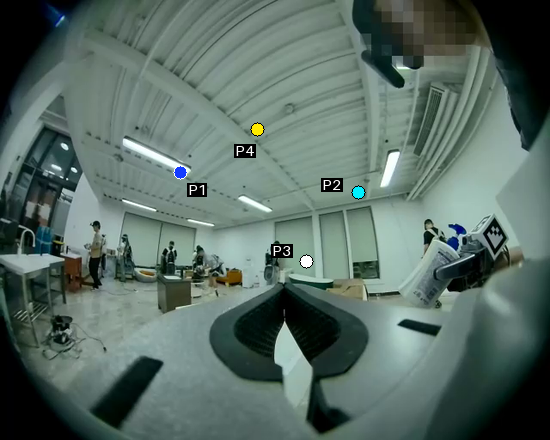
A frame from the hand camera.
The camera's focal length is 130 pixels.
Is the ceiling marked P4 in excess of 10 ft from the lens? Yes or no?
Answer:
no
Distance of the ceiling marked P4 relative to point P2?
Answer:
about 10.1 ft
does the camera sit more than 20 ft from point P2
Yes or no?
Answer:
no
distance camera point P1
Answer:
about 7.6 ft
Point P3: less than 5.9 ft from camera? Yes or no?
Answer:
no
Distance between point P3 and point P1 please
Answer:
about 13.7 ft
